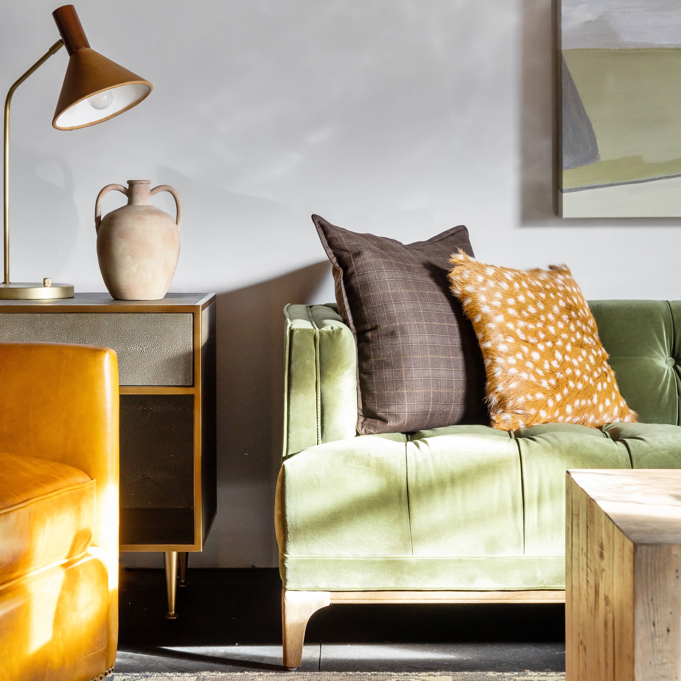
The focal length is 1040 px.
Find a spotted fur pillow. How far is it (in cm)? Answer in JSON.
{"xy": [537, 347], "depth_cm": 218.1}
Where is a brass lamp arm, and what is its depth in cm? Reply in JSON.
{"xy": [7, 152], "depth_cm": 233.0}
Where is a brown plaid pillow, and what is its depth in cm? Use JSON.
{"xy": [406, 329], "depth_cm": 215.5}
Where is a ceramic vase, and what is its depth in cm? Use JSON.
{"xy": [138, 242], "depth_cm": 224.2}
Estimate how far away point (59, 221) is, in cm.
257.7
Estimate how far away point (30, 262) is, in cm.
258.7
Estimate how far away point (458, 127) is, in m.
2.596
